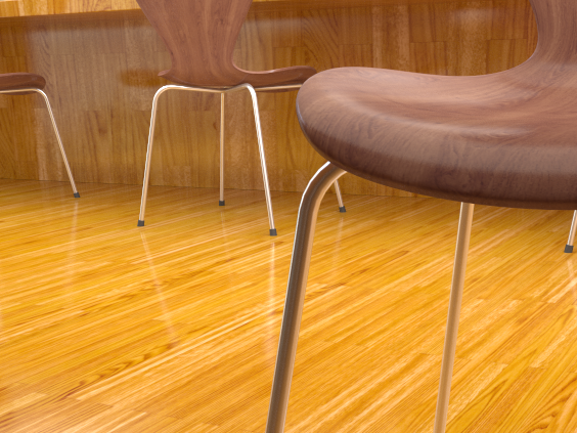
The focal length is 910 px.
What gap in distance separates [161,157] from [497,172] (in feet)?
9.16

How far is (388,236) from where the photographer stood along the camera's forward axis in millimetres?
2128

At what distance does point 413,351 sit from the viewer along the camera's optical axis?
1.27 meters

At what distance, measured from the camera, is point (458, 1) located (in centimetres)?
251

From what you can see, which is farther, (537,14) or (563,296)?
(563,296)

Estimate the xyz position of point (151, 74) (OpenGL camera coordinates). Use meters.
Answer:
(-0.46, 0.48, -3.16)

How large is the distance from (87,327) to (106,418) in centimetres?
42

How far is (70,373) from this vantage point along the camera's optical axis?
1265 millimetres

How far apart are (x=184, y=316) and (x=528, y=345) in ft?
1.88

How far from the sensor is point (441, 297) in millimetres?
1560

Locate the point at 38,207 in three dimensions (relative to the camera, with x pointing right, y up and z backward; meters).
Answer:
(-0.75, 0.02, -2.83)

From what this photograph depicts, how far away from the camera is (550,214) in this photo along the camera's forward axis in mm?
2333

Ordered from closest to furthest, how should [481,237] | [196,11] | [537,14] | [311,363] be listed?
[537,14]
[311,363]
[481,237]
[196,11]

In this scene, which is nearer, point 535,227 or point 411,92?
point 411,92

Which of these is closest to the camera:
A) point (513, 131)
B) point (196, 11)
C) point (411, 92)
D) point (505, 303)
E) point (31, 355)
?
point (513, 131)

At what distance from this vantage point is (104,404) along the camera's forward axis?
3.73 feet

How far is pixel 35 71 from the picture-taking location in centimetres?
344

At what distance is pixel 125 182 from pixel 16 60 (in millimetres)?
631

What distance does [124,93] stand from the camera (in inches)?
128

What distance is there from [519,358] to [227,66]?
125 cm

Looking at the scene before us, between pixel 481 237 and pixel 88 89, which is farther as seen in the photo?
pixel 88 89

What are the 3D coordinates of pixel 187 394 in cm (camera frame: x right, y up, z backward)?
(-13, -23, -115)

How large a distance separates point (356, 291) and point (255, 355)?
1.26 feet
